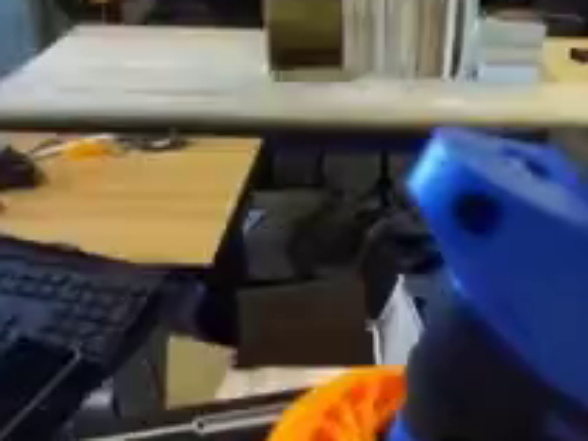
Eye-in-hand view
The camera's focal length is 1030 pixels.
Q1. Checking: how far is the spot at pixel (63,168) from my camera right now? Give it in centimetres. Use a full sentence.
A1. The z-distance from the camera to the spot at pixel (63,168) is 167.6 cm.

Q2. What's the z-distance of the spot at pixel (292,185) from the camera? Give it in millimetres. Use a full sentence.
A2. The distance from the camera to the spot at pixel (292,185) is 3736 mm.

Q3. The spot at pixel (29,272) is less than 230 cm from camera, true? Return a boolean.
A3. true

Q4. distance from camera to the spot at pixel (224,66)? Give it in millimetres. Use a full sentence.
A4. Measured from the camera, the spot at pixel (224,66) is 2213 mm away.

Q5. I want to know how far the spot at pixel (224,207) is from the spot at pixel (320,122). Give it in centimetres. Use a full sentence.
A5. As the crow flies, the spot at pixel (224,207) to the spot at pixel (320,122) is 39.6 cm.

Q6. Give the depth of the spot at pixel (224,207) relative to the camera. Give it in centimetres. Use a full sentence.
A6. From the viewpoint of this photo, the spot at pixel (224,207) is 151.3 cm away.

